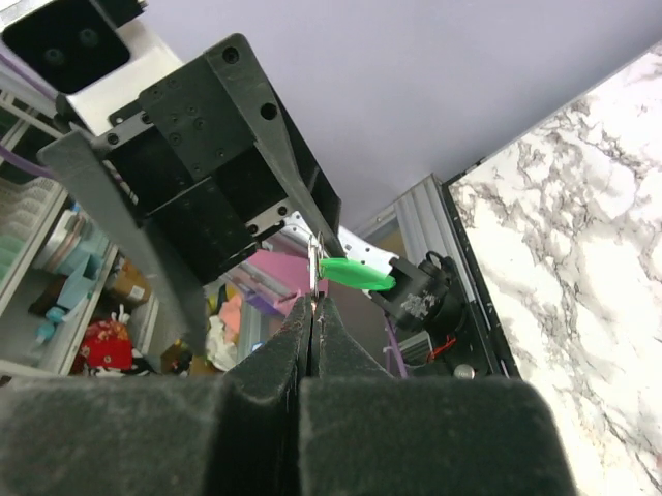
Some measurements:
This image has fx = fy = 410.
how far behind point (311, 224), depth-wise, is point (625, 28) (centimetres)? Reply in plain English.
Answer:
Point (625, 28) is farther by 40 cm.
Find the distance between point (625, 28) and point (28, 281). Use centimetres. Reply in plain English.
Answer:
260 cm
What's the z-distance of point (120, 305) from the camera (centimetres)? Reply in plain English.
Answer:
Its depth is about 205 cm.
